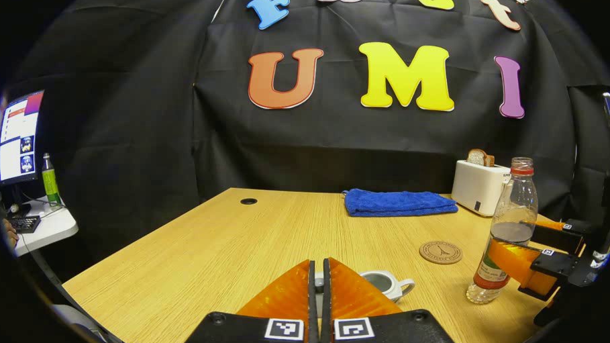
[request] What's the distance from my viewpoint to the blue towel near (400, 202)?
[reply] 56.1 centimeters.
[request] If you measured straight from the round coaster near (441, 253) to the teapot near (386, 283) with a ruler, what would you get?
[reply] 20.1 centimeters.
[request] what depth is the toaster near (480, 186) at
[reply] 44.8 centimeters.
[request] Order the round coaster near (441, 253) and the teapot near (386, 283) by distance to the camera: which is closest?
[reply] The teapot.
